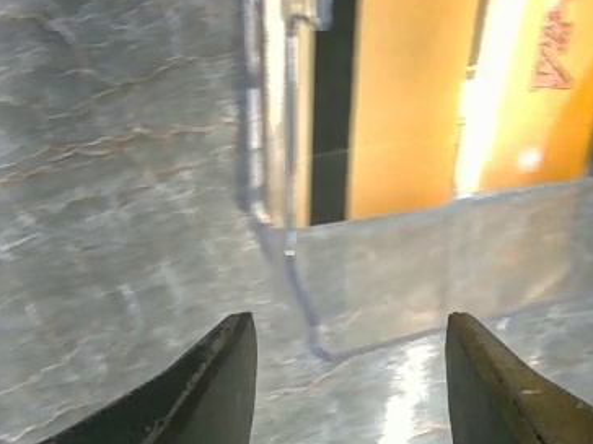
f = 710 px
- pixel (479,441) vs pixel (140,100), which is further away
- It's pixel (140,100).
- Please tell me the depth of pixel (65,269) as seen from the camera.
- The depth is 20.8cm.
- What is the distance between the camera and pixel (311,77)?
- 19.2cm from the camera.
- As seen in the photo, which lies farther from the camera: pixel (544,280) or pixel (321,54)?
- pixel (544,280)
- Depth estimate for pixel (103,295), please.
- Its depth is about 21.6cm.
- Next, the distance between pixel (65,269) and pixel (321,54).
- It's about 9.5cm.
- How far do you reckon pixel (311,77) is from pixel (103,295)?
- Best guess: 9.0cm.
